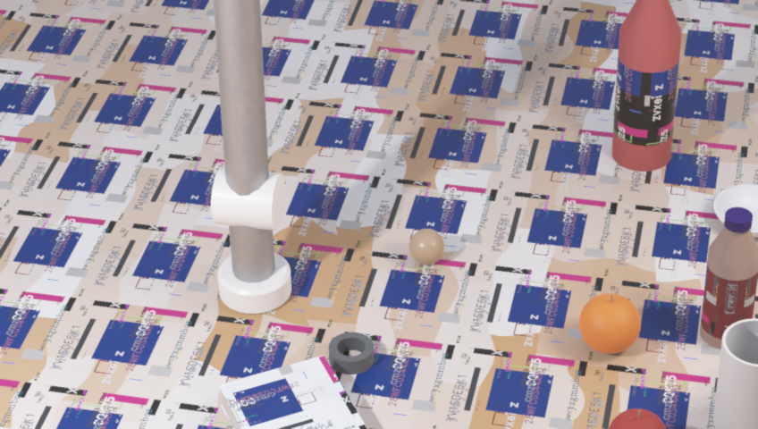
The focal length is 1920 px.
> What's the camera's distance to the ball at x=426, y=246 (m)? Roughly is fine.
2.3
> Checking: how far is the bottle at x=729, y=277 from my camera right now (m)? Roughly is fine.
2.1
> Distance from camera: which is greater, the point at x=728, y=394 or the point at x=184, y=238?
point at x=184, y=238
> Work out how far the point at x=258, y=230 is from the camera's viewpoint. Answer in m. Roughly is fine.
2.2
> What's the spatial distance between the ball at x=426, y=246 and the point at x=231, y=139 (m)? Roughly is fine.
0.3
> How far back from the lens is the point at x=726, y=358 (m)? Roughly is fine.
2.0
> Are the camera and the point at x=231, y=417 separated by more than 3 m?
No
